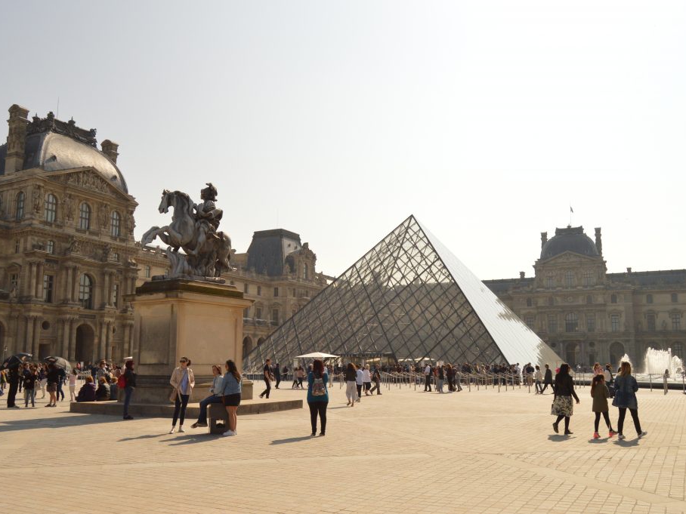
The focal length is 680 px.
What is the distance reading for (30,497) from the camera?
16.0 ft

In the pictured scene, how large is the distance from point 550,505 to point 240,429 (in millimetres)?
5123

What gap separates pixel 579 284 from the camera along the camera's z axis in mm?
73033

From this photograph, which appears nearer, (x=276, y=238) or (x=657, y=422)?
(x=657, y=422)

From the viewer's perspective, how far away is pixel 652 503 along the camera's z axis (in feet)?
16.4

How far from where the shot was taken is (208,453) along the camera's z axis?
7.04 metres

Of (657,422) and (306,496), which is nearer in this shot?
(306,496)

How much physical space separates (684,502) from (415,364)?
25.4 meters

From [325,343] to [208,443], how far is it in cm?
2484

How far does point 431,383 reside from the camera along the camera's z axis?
93.0 ft

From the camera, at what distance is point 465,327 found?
99.3ft

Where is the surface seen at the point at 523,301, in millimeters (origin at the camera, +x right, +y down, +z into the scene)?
(20091, 4957, 75713)

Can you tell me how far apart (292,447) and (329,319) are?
2642 cm

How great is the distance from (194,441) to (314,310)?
1075 inches

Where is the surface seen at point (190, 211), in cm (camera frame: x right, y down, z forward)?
(-256, -76, 1134)

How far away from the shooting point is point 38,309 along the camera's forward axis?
1551 inches

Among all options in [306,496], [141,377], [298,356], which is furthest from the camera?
[298,356]

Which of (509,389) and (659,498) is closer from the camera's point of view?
(659,498)

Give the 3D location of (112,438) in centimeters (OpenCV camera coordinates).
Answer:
(-270, 214, 794)

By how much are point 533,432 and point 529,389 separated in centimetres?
1494

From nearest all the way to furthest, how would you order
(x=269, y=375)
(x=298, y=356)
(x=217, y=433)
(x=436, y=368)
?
(x=217, y=433), (x=269, y=375), (x=436, y=368), (x=298, y=356)

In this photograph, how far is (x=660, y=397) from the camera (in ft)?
69.0

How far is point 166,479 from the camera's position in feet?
18.5
